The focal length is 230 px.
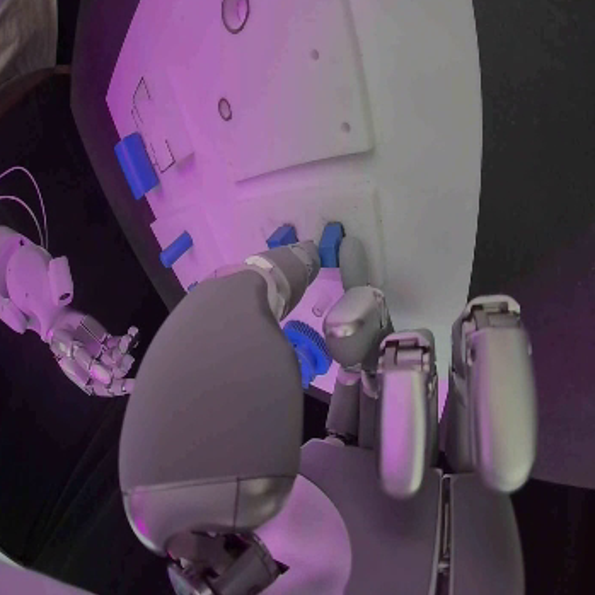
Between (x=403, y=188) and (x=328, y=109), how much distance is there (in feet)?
0.16

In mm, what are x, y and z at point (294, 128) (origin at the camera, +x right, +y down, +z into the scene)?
(-3, -73, 113)

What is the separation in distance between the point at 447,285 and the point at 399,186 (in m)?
0.06

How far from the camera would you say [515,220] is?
3.12 inches

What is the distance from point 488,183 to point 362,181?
65 millimetres

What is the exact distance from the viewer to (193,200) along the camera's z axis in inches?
8.59

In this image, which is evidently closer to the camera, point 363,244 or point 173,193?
point 363,244

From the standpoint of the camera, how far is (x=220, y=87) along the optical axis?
0.401 feet

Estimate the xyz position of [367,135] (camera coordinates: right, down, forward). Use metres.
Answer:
(0.032, -0.062, 0.097)

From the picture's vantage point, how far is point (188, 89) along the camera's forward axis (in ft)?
0.46

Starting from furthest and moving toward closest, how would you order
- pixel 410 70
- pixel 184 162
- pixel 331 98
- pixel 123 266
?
pixel 123 266 > pixel 184 162 > pixel 331 98 > pixel 410 70

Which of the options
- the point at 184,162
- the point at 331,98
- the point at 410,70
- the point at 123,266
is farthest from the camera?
the point at 123,266

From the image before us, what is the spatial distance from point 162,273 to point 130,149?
30.4cm

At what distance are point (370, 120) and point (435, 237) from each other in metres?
0.06

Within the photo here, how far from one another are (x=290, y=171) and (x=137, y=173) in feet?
0.66

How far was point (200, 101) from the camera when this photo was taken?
5.42 inches

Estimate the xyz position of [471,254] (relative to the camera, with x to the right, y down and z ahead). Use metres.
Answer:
(0.092, -0.019, 0.101)

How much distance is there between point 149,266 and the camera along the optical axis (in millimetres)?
538

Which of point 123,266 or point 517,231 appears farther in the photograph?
point 123,266

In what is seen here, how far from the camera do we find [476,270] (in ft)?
0.34

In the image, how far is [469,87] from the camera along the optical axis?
0.208ft

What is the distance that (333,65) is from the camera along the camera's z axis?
85mm

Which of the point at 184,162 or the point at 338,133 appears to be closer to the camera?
the point at 338,133
